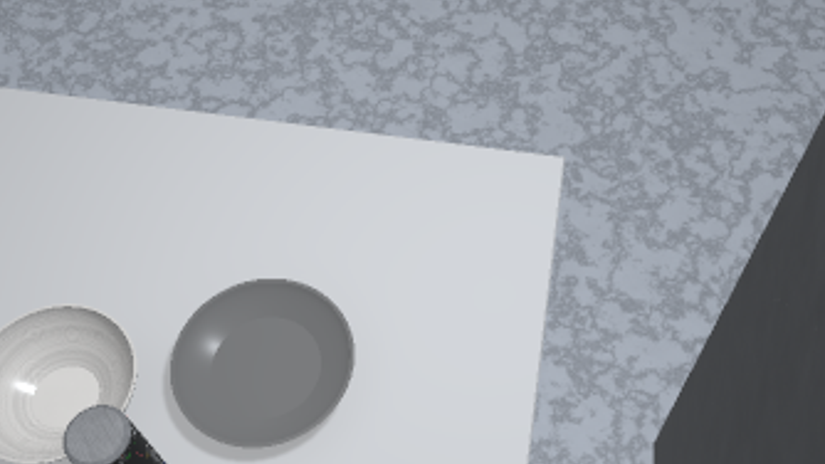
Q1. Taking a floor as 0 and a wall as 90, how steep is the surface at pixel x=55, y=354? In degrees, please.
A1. 32 degrees

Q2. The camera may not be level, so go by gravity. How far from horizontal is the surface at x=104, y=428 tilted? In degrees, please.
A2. 0 degrees

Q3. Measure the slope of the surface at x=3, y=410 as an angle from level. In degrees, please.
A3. 36 degrees

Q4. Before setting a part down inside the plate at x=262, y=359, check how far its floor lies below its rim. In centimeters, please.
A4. 1.8 centimeters

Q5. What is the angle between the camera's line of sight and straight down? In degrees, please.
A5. 31 degrees

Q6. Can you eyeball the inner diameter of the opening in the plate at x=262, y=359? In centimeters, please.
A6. 16.6 centimeters

